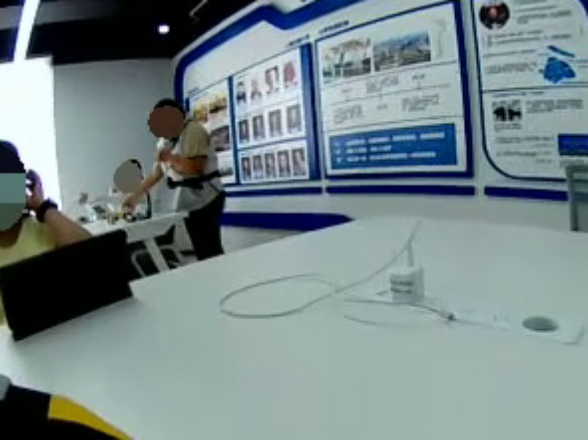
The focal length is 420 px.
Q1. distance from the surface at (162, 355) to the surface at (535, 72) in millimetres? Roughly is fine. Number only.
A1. 2125

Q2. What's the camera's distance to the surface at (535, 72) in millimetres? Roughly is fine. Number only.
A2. 1793

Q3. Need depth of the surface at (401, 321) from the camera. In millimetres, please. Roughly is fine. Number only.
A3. 434

